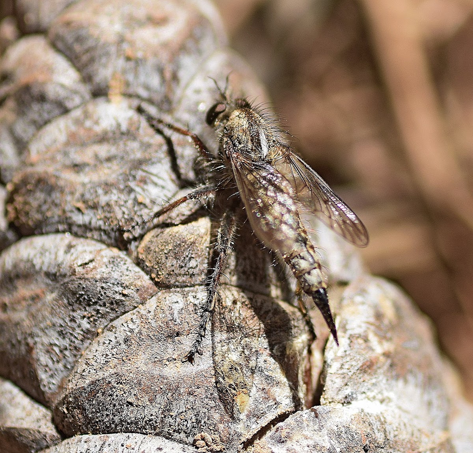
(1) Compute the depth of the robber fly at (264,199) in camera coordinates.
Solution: Looks like 4.5 cm.
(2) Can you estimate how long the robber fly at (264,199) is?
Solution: Best guess, 1.7 cm.
